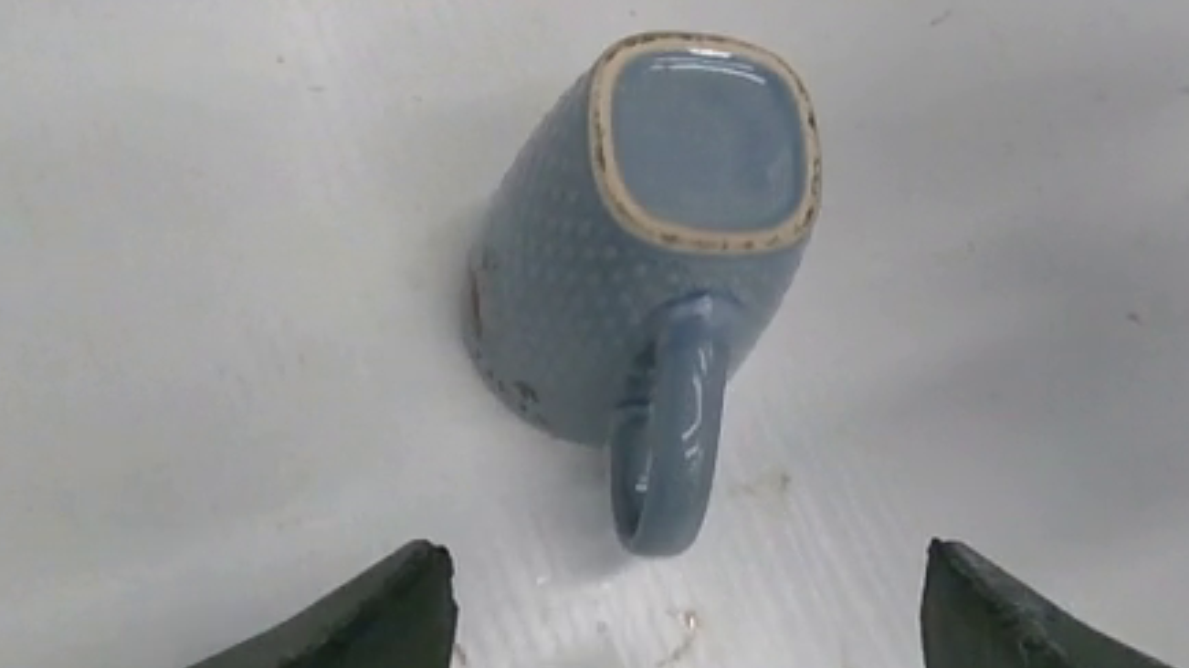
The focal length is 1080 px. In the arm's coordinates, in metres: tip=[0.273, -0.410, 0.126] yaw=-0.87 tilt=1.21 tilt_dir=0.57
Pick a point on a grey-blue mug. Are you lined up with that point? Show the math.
Grey-blue mug: at (636, 234)
Where the gripper would land if it went straight down: (549, 647)
Error right in the picture ≈ -0.005 m (as if seen from straight overhead; perspective puts the point's pixel right of the landing spot)
Error up in the picture ≈ 0.059 m
Picture right, in the arm's axes = (cos(yaw), sin(yaw)) = (cos(-0.87), sin(-0.87)) = (0.645, -0.764)
Picture up, in the arm's axes = (-sin(yaw), cos(yaw)) = (0.764, 0.645)
Move = error right × picture right + error up × picture up = -0.005 × (0.645, -0.764) + 0.059 × (0.764, 0.645) = (0.042, 0.042) m
New position = tip + move = (0.273, -0.410) + (0.042, 0.042) = (0.315, -0.368) m
Length of the move = √(0.042² + 0.042²) = 0.059 m
Lined up (within 0.02 m)? 0.059 ≥ 0.02, so no
